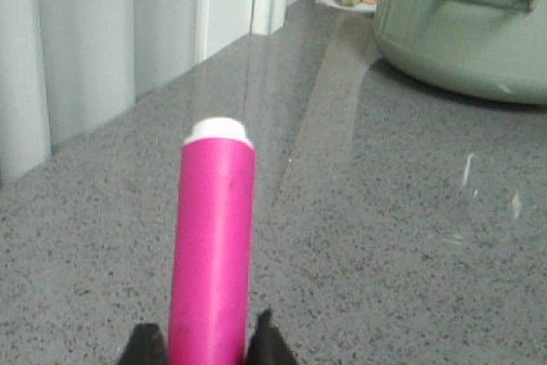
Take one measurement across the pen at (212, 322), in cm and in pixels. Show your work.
Real size ≈ 1.4 cm
Edge pixels: (169, 320), (246, 325)
Size in the image = √((246 − 169)² + (325 − 320)²) = 77 px
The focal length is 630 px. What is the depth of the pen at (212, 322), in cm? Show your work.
Distance from the camera = focal length × real size / size in the image = 630 × 1.4 / 77 = 11.5 cm
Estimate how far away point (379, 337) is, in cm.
31.8
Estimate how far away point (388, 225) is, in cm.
40.2
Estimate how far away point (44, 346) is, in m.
0.300
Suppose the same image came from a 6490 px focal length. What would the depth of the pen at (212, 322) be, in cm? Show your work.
Distance from the camera = focal length × real size / size in the image = 6490 × 1.4 / 77 = 118.0 cm
